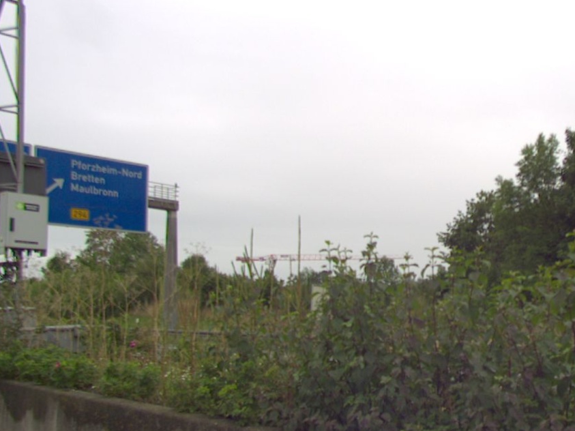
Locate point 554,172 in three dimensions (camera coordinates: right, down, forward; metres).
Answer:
(13.83, -2.26, 33.99)

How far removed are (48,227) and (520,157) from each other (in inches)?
1221

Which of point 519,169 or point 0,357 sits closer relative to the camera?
point 0,357

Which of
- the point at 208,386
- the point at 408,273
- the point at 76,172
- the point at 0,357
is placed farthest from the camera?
the point at 76,172

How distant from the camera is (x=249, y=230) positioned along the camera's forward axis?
5011 mm

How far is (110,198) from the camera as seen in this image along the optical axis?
144 feet

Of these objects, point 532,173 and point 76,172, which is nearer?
point 532,173

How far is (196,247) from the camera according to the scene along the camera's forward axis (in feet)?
23.9

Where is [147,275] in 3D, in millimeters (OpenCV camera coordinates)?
(-11378, 4960, 59699)

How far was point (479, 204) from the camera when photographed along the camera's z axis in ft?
136

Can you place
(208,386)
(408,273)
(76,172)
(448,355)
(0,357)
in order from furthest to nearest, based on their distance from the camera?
(76,172) > (0,357) > (208,386) > (408,273) > (448,355)

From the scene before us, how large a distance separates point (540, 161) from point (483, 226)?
8.31 m

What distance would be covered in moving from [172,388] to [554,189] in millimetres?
33662

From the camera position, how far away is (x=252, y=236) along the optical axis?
5.06 meters

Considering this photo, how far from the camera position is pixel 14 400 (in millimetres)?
6004

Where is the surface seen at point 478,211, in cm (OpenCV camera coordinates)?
(1187, -30, 4118)

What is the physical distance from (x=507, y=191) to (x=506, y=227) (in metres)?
1.86

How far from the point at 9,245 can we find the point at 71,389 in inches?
158

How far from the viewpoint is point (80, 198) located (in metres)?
42.9

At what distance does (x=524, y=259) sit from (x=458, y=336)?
32019mm

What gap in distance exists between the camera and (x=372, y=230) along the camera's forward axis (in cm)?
374

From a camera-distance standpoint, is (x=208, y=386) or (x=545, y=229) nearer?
(x=208, y=386)

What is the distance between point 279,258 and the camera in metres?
5.30
